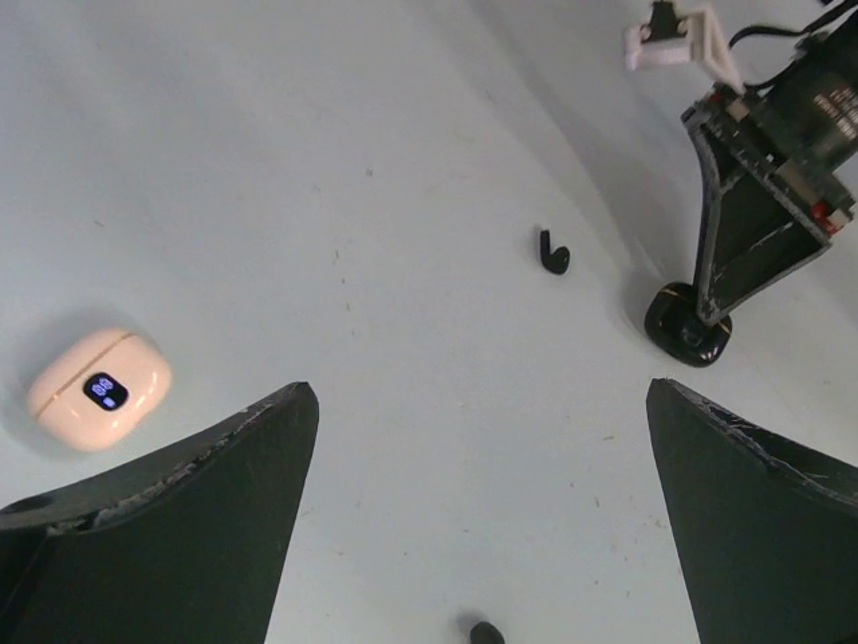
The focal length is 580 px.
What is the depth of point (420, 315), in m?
0.33
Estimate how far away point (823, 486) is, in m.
0.08
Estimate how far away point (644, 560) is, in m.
0.32
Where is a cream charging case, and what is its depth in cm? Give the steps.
Position in the image: (101, 388)
Edges: (64, 353), (136, 425)
Span in pixels = √((136 − 64)² + (425 − 353)²) = 102 px
True span ≈ 4.5 cm
Depth = focal length × true span / span in pixels = 580 × 4.5 / 102 = 25.6 cm
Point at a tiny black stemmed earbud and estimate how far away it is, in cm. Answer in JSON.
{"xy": [555, 258], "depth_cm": 35.3}
